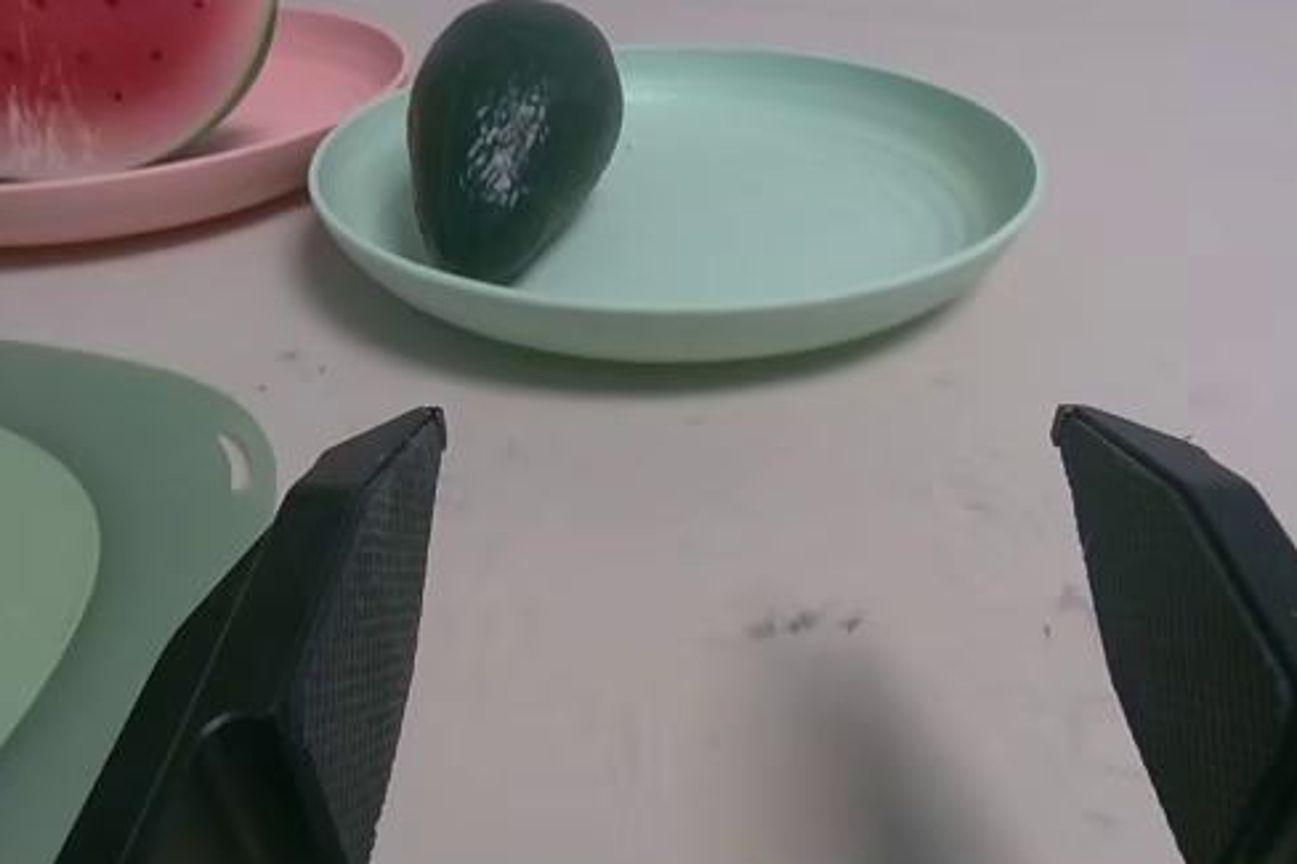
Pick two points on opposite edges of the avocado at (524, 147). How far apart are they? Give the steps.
Physical size ≈ 5.1 cm
Edges: (411, 91), (596, 184)
Size in the image = sqrt((596 - 411)^2 + (184 - 91)^2) = 207 px
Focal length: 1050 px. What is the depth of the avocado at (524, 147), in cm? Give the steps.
Distance from the camera = focal length * physical size / size in the image = 1050 * 5.1 / 207 = 25.9 cm
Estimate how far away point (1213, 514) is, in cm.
9.5
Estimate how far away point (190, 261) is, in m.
0.278
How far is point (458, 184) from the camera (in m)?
0.242
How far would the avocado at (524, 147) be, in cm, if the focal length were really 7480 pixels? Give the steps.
Distance from the camera = focal length * physical size / size in the image = 7480 * 5.1 / 207 = 184.3 cm
